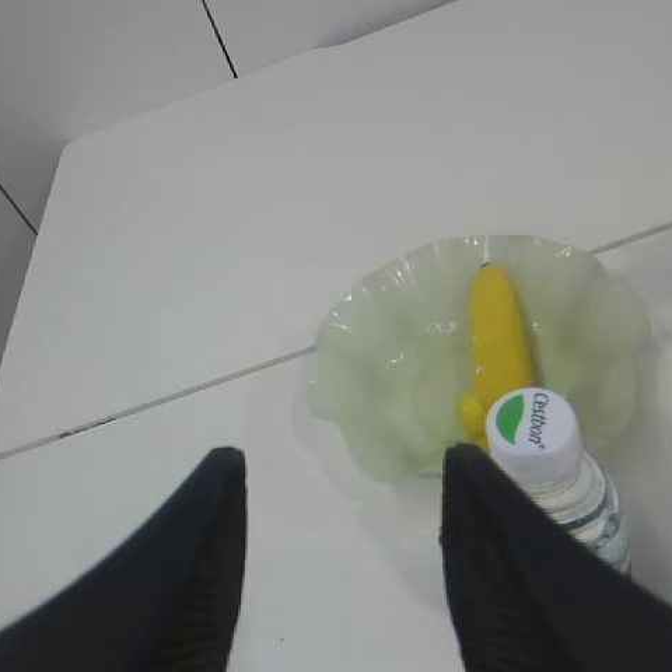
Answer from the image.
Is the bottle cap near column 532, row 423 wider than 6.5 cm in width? no
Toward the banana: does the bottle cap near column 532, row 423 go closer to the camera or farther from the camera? farther
